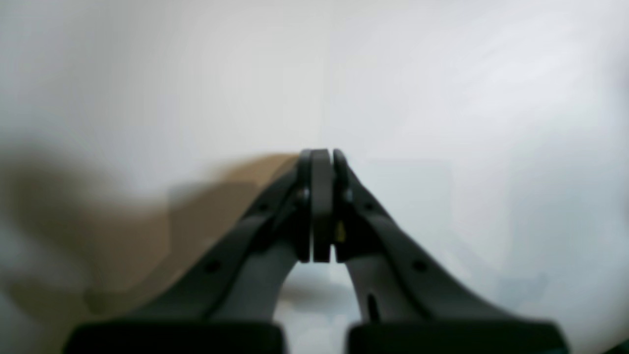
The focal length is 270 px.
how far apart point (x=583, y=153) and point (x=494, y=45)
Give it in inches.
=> Roughly 2.8 in
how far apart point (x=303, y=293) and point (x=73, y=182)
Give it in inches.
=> Roughly 5.8 in
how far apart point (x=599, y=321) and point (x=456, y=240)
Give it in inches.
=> Roughly 4.0 in
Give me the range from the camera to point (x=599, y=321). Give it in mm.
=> Roughly 153 mm
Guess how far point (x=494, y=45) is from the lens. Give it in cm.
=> Roughly 12.3 cm
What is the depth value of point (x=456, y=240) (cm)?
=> Roughly 14.7 cm
